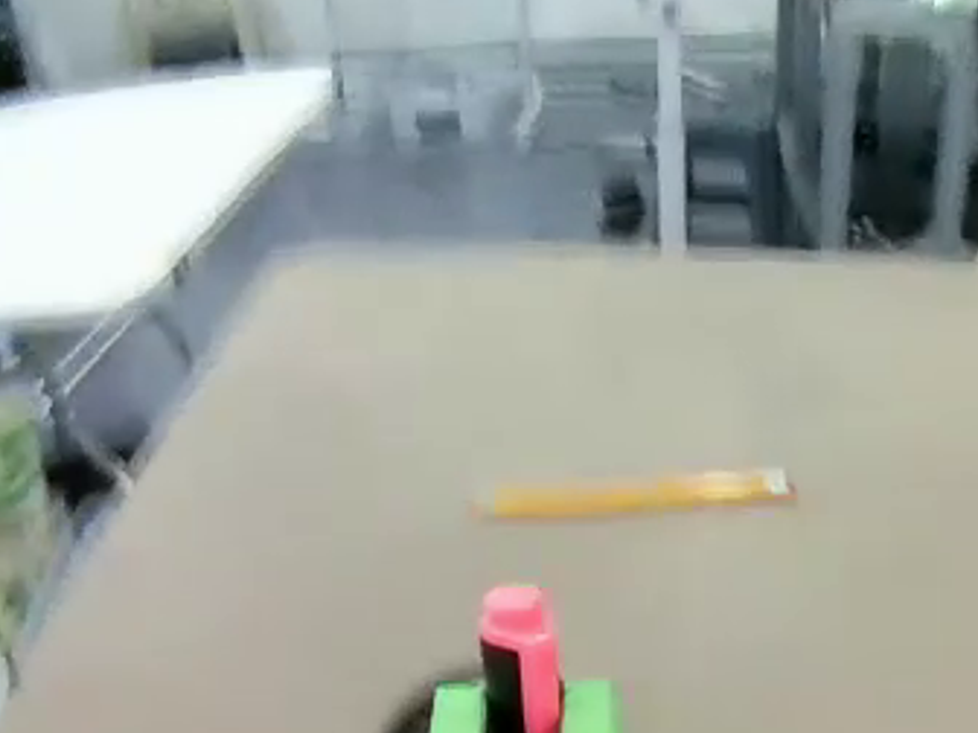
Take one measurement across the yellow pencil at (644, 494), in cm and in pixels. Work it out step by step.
Real size ≈ 17.1 cm
Edges: (489, 506), (788, 484)
Size in the image = √((788 - 489)² + (506 - 484)²) = 300 px
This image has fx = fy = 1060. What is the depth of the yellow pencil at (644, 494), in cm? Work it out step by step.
Depth = focal length × real size / size in the image = 1060 × 17.1 / 300 = 60.4 cm
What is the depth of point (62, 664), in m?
0.527
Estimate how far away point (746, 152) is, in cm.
242.5
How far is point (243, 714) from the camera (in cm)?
49.6
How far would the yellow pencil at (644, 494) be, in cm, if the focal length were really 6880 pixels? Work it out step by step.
Depth = focal length × real size / size in the image = 6880 × 17.1 / 300 = 392.2 cm
